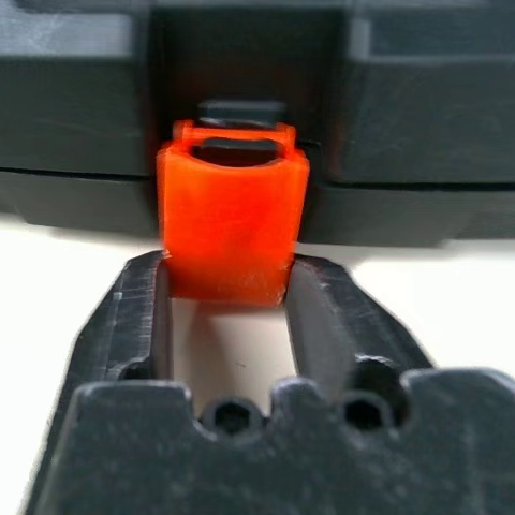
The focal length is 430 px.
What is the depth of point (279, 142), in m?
0.08
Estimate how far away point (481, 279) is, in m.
0.12
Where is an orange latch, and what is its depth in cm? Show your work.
Pixel: (227, 219)
Edges: (159, 212), (302, 217)
Size in the image = √((302 - 159)² + (217 - 212)²) = 143 px
Real size ≈ 2.9 cm
Distance from the camera = focal length × real size / size in the image = 430 × 2.9 / 143 = 8.7 cm
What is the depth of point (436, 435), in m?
0.05
